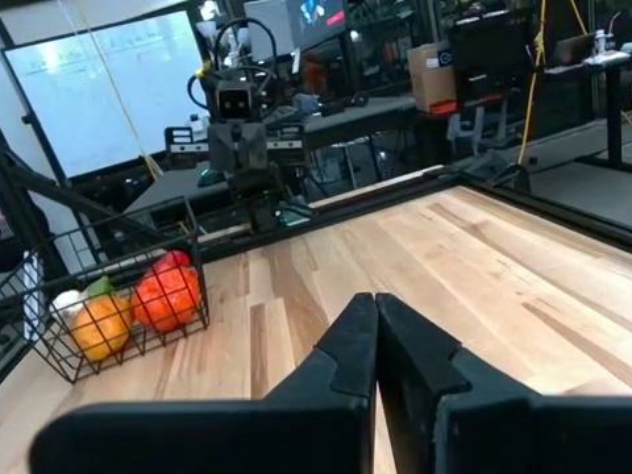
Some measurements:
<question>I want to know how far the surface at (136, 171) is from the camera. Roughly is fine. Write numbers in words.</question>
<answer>Three hundred thirty-three centimetres.</answer>
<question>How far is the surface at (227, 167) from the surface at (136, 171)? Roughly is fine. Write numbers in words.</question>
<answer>Three hundred seven centimetres.</answer>
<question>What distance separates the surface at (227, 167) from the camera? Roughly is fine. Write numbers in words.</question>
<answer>Fifty-six centimetres.</answer>
